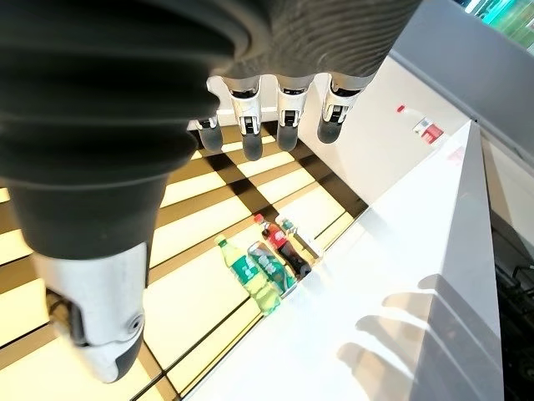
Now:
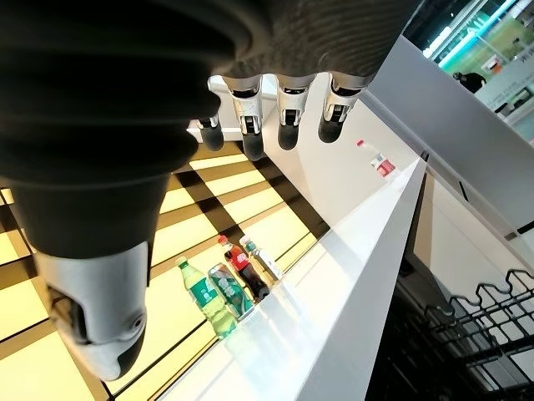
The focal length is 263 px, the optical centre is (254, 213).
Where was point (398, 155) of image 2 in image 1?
[445, 119]
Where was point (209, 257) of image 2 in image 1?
[246, 236]
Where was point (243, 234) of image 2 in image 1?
[278, 213]
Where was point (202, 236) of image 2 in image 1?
[237, 216]
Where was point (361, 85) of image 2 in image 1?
on the gripper
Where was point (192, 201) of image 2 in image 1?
[223, 184]
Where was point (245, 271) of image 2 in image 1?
[284, 248]
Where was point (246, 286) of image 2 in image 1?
[287, 264]
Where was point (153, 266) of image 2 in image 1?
[191, 247]
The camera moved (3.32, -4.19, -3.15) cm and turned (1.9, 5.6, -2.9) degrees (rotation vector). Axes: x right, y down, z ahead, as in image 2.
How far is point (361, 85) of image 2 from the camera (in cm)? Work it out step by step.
In image 1: it moves with the camera, so can't triangulate
Depth ≈ 11.5 cm
